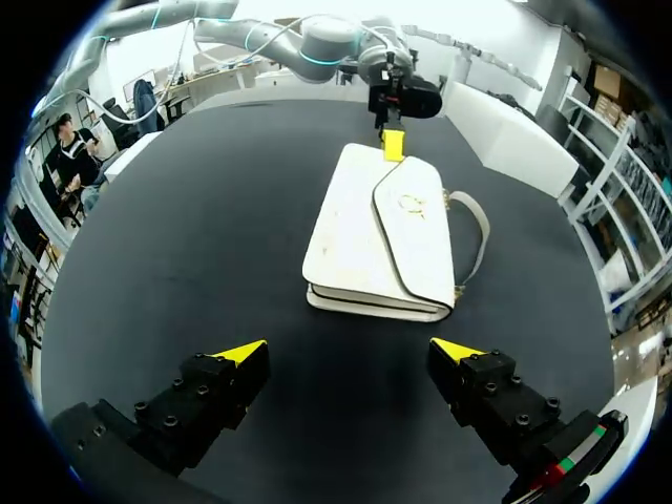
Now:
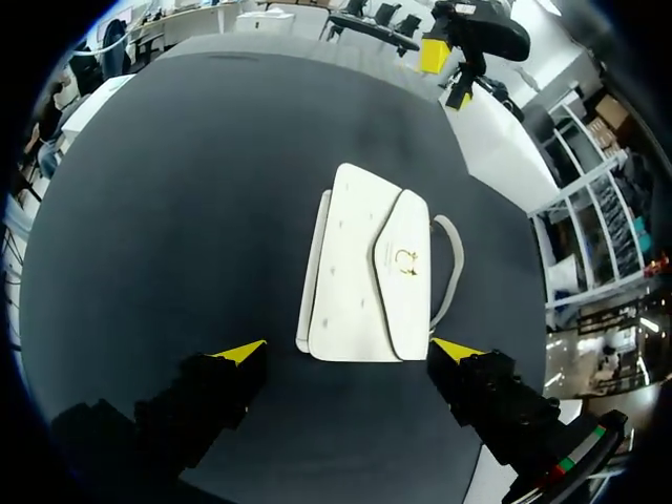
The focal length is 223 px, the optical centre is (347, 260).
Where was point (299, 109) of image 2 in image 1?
[315, 131]
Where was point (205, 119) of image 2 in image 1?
[236, 144]
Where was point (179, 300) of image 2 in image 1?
[199, 265]
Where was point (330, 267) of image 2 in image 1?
[333, 211]
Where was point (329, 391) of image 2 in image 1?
[341, 359]
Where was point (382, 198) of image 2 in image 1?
[384, 167]
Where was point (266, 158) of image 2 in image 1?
[287, 164]
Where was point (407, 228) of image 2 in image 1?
[411, 184]
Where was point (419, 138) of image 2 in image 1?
[428, 141]
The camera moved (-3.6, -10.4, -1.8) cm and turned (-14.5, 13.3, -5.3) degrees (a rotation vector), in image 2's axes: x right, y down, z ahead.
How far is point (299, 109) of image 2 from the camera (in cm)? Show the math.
Match in image 1: (315, 131)
Lens distortion: too large to triangulate
Depth by eye ≈ 32.4 cm
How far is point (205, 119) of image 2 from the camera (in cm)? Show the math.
Match in image 1: (236, 144)
Lens distortion: too large to triangulate
Depth by eye ≈ 25.6 cm
